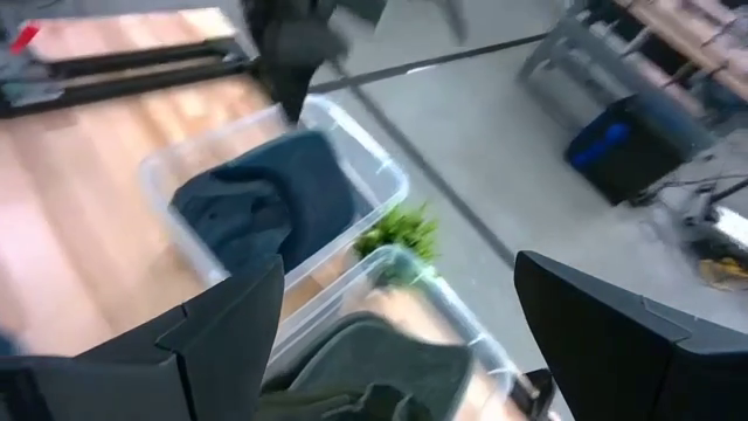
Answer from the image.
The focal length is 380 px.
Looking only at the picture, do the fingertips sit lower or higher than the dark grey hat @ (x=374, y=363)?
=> higher
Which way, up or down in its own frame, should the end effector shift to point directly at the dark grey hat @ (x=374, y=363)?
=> down
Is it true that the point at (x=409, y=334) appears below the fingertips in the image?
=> yes
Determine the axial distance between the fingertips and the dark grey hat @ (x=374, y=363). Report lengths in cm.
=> 23.6
